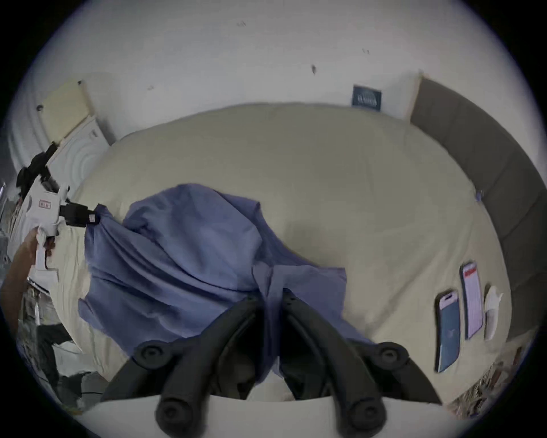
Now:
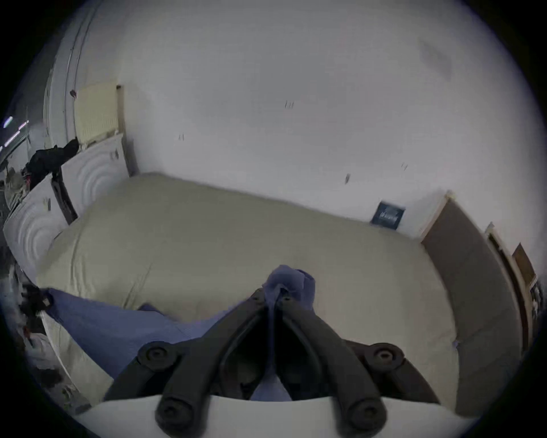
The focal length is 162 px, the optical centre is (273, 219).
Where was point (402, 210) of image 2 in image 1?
[379, 92]
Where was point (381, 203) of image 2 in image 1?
[355, 86]
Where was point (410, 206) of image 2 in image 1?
[385, 88]
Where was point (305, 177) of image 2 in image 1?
[272, 77]
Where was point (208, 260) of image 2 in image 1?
[191, 148]
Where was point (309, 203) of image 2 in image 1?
[284, 101]
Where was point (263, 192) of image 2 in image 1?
[237, 104]
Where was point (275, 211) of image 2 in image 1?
[251, 109]
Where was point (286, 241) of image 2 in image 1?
[265, 120]
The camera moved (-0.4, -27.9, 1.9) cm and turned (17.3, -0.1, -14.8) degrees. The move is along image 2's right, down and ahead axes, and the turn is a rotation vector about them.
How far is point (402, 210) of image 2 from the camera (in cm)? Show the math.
Match in image 1: (379, 92)
Lens distortion: too large to triangulate
Depth ≈ 72.7 cm
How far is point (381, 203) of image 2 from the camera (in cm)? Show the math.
Match in image 1: (355, 86)
Lens distortion: too large to triangulate
Depth ≈ 75.0 cm
